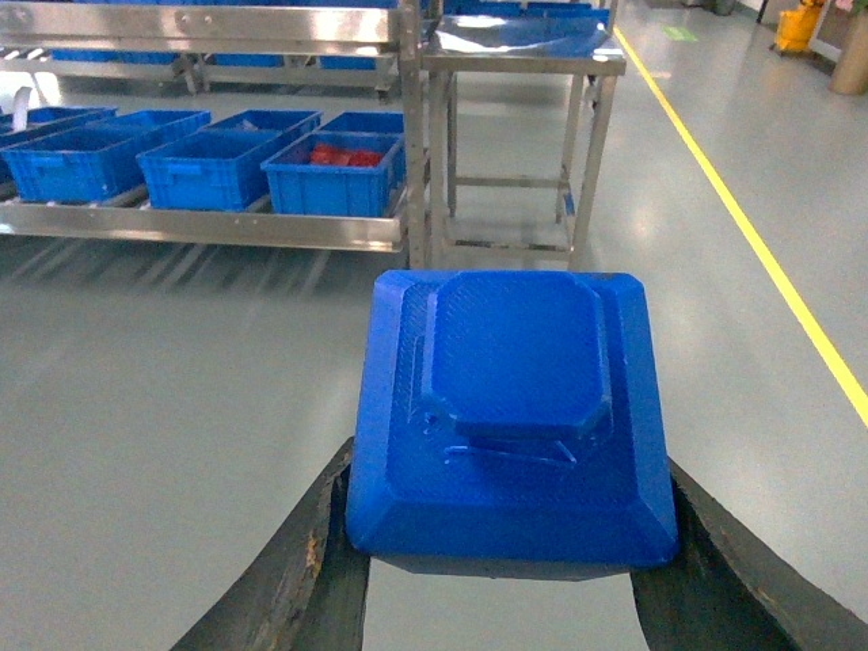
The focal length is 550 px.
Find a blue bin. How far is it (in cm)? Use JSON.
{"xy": [305, 189], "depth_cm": 160.3}
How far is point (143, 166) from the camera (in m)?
1.658
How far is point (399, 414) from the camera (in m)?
0.079
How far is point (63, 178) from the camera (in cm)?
174.1
